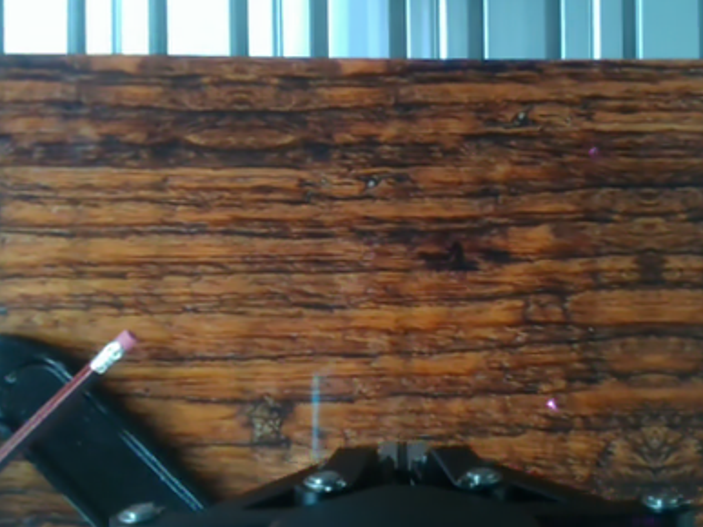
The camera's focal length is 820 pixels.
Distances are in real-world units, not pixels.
The Euclidean distance from the spot at pixel 200,29 to the spot at pixel 91,306 measures 148 mm.
The 3D distance between the spot at pixel 42,57 and the spot at pixel 375,86 comes to 165 mm.
The range from the camera to the spot at pixel 375,86 is 414 mm.
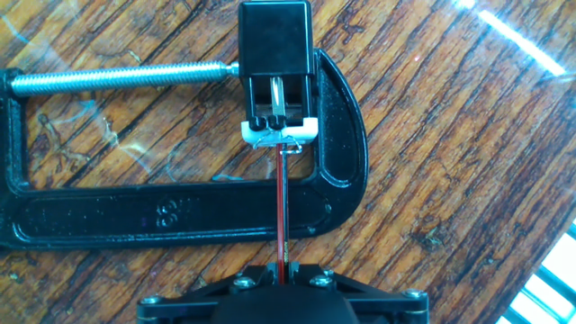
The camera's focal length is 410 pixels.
The Euclidean distance from the spot at pixel 543,209 to the spot at pixel 267,102 measures 227 mm.
The 3D distance between the spot at pixel 394,247 and the spot at pixel 518,159 comes to 117 mm.
The range from the camera to the spot at pixel 267,102 is 245 mm.
